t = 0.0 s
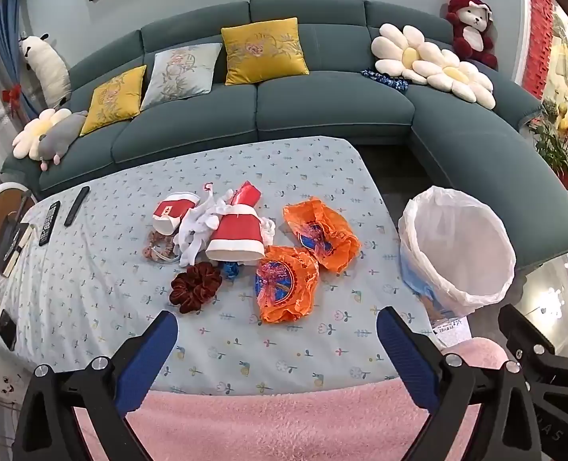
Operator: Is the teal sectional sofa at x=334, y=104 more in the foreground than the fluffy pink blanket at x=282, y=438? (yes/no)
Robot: no
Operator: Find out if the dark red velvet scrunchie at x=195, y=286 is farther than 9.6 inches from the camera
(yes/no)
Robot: yes
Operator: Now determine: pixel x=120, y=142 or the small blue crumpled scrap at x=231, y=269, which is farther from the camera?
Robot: That would be pixel x=120, y=142.
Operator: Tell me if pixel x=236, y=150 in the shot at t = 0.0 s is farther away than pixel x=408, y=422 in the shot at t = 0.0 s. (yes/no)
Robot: yes
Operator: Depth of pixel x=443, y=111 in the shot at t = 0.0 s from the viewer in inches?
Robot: Around 32 inches.
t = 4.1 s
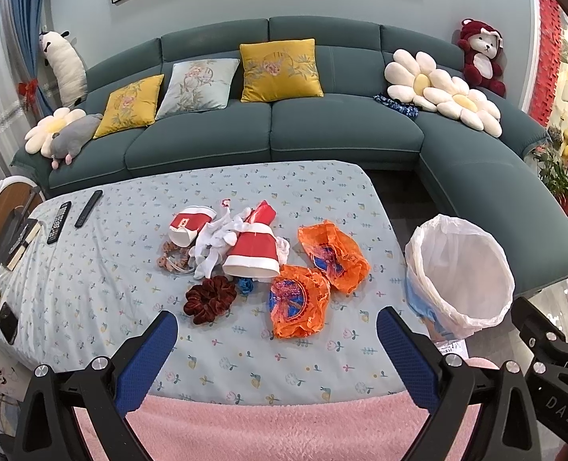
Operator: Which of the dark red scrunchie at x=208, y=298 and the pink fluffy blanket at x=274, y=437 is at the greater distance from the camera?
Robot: The dark red scrunchie is deeper.
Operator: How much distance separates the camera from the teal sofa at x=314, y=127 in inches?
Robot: Roughly 38 inches from the viewpoint.
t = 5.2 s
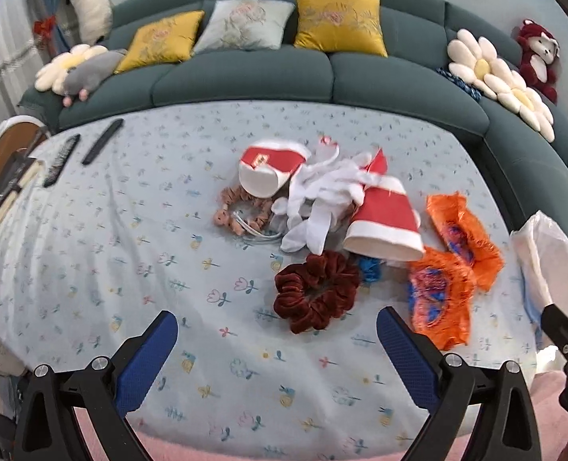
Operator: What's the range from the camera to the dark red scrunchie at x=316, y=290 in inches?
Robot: About 9 inches.
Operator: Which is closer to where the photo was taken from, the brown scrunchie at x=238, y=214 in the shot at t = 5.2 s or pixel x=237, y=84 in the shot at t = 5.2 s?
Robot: The closer one is the brown scrunchie at x=238, y=214 in the shot at t = 5.2 s.
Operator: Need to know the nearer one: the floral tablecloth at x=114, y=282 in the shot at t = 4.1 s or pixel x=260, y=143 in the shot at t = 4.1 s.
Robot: The floral tablecloth at x=114, y=282 in the shot at t = 4.1 s is the nearer one.
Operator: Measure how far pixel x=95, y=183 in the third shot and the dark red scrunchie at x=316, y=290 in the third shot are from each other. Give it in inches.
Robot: It's about 16 inches.
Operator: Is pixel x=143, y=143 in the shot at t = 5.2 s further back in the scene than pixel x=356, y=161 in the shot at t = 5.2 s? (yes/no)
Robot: yes
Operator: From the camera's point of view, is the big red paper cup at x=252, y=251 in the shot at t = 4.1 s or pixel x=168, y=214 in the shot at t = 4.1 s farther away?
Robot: Pixel x=168, y=214 in the shot at t = 4.1 s.
